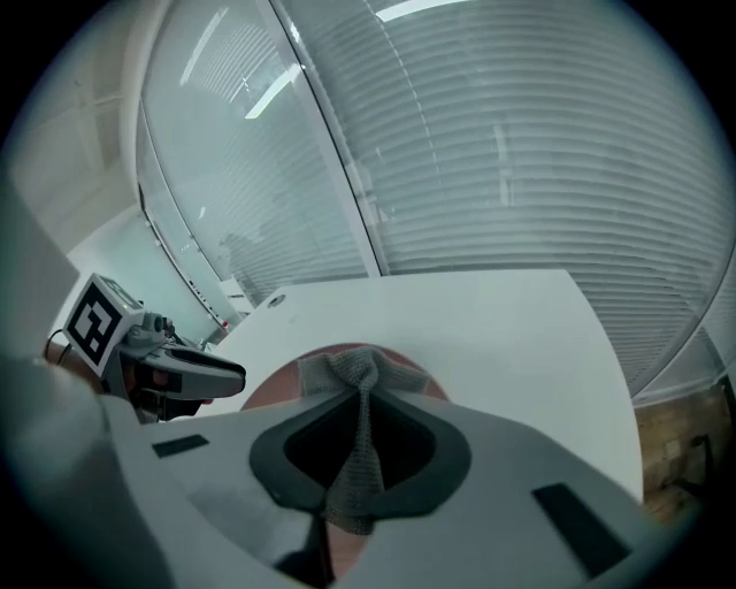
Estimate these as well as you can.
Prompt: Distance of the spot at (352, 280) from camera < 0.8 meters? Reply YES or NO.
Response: YES.

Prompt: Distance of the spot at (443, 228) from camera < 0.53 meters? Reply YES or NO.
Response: YES.

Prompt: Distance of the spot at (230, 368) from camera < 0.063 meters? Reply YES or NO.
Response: NO.

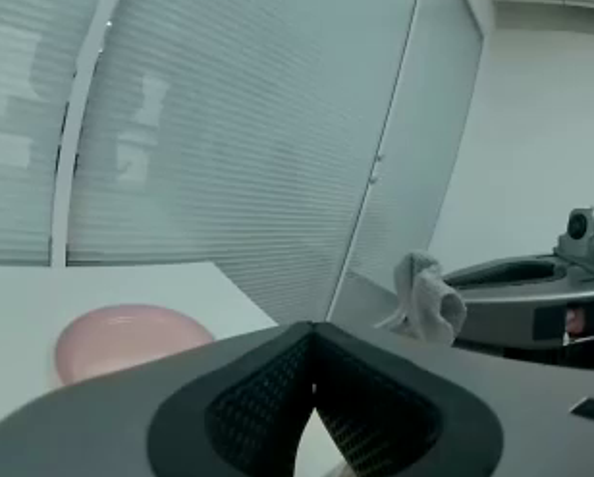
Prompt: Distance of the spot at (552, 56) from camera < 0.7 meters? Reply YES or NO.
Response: NO.

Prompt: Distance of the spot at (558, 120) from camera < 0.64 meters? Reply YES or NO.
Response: NO.

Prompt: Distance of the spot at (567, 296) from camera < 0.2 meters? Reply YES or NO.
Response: YES.

